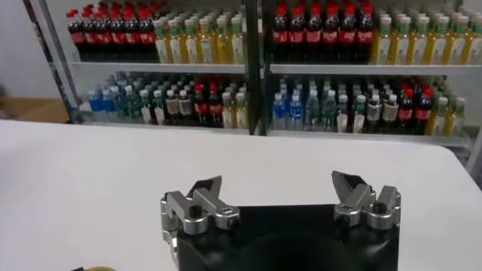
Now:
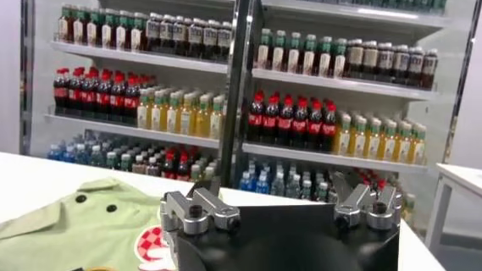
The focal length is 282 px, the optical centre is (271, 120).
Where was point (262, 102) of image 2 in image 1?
[286, 14]
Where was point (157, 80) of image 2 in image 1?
[169, 6]
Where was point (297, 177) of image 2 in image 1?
[332, 93]
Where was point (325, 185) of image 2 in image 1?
[363, 98]
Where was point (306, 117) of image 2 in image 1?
[337, 25]
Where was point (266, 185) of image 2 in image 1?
[300, 105]
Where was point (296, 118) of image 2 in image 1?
[325, 29]
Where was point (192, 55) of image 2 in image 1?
out of view
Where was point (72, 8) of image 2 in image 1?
out of view
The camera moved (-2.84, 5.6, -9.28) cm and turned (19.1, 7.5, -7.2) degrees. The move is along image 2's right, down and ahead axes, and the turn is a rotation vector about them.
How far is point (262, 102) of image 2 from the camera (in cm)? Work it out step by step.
Same point in image 1: (286, 14)
Lens distortion: small
Corrected for the turn = (286, 14) rotated by (-19.1, -7.5, 7.2) degrees = (256, 113)
Disparity in y = 113 - 102 = 11 px
Pixels from centre = 113 - 120 = -7 px
Depth = (focal length · move down - pixels from centre · move ahead) / disparity = (282 · 5.6 - (-7) · (-9.28)) / 11 = (1579.2 - 64.96) / 11 = 1514.24 / 11 = 137.7 cm
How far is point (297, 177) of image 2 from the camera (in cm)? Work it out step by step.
Same point in image 1: (332, 93)
Lens distortion: small
Corrected for the turn = (332, 93) rotated by (-19.1, -7.5, 7.2) degrees = (292, 194)
Disparity in y = 194 - 177 = 17 px
Pixels from centre = 194 - 120 = 74 px
Depth = (focal length · move down - pixels from centre · move ahead) / disparity = (282 · 5.6 - 74 · (-9.28)) / 17 = (1579.2 - (-686.72)) / 17 = 2265.92 / 17 = 133.3 cm
